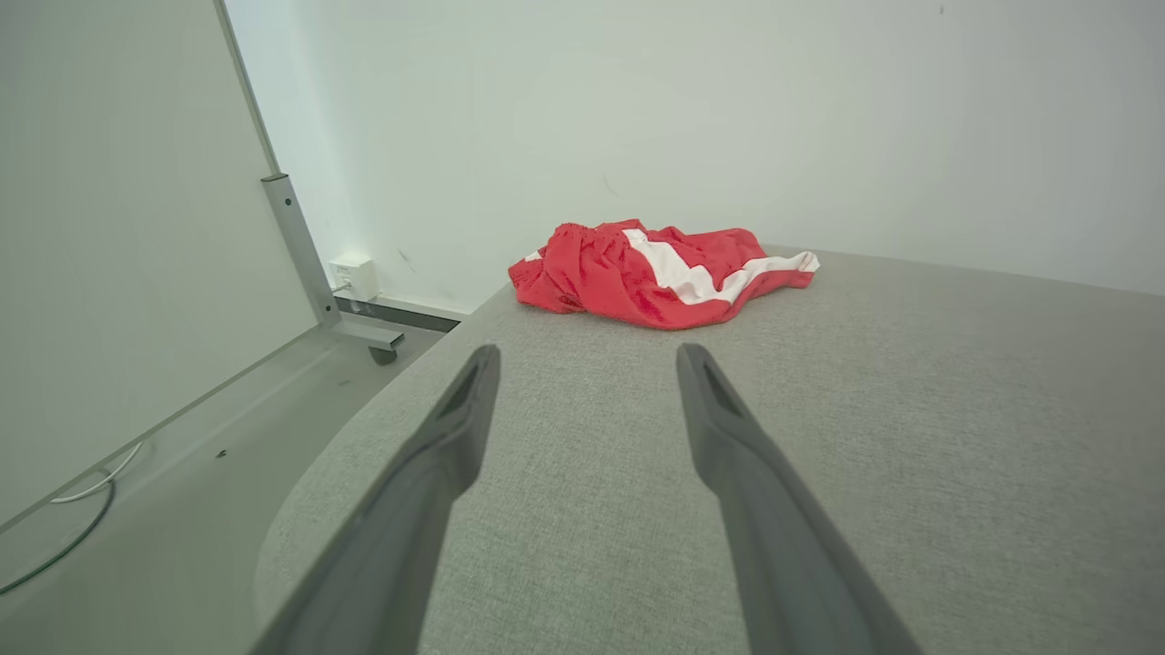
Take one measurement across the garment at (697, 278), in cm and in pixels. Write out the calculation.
True size: about 26.2 cm
Endpoints: (516, 263), (803, 287)
Size in the image = sqrt((803 - 516)^2 + (287 - 263)^2) = 288 px
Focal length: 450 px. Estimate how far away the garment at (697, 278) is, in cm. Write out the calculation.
Distance = focal length * true size / size in the image = 450 * 26.2 / 288 = 40.9 cm
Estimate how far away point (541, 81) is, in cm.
67.6
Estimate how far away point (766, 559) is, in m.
0.066
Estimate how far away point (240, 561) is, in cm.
56.7
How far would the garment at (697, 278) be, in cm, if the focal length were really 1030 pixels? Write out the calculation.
Distance = focal length * true size / size in the image = 1030 * 26.2 / 288 = 93.7 cm
